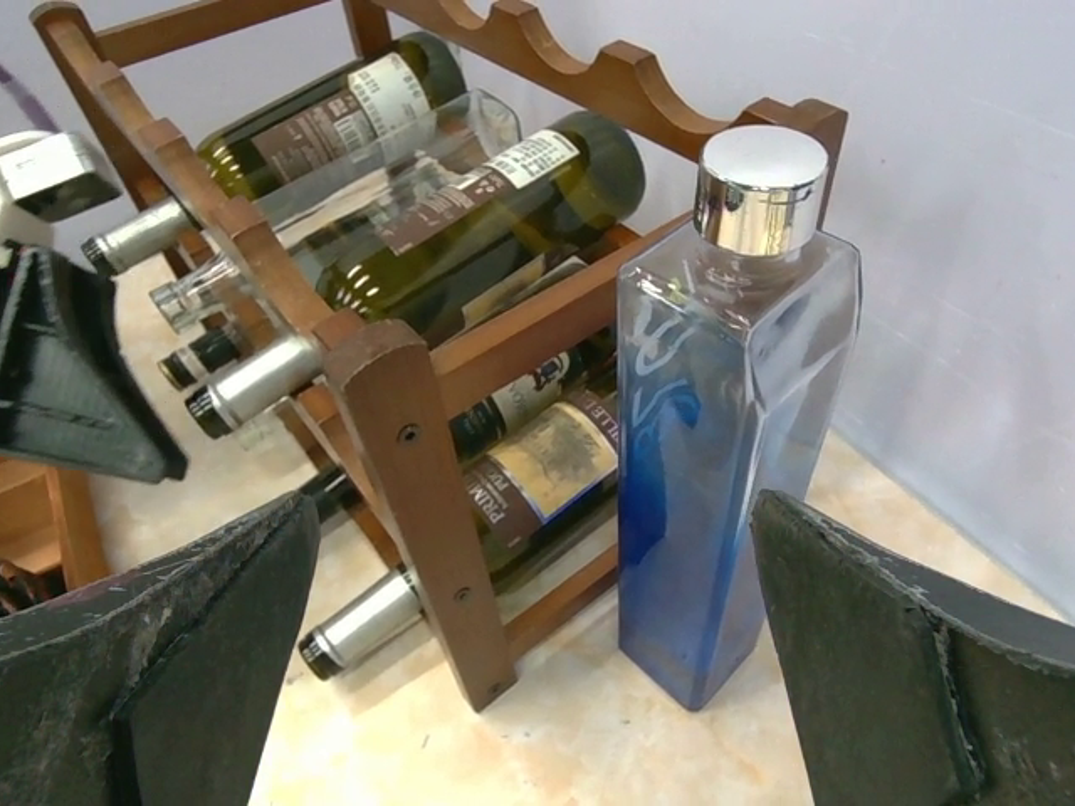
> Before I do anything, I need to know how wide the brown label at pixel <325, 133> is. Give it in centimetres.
3.7 centimetres
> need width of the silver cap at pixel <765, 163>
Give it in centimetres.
3.3 centimetres
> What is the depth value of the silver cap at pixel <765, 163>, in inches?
7.6 inches
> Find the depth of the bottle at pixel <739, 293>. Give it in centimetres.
21.0 centimetres
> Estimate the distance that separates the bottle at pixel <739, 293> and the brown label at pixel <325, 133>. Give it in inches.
15.7 inches
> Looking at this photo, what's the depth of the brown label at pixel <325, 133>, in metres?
0.506 metres
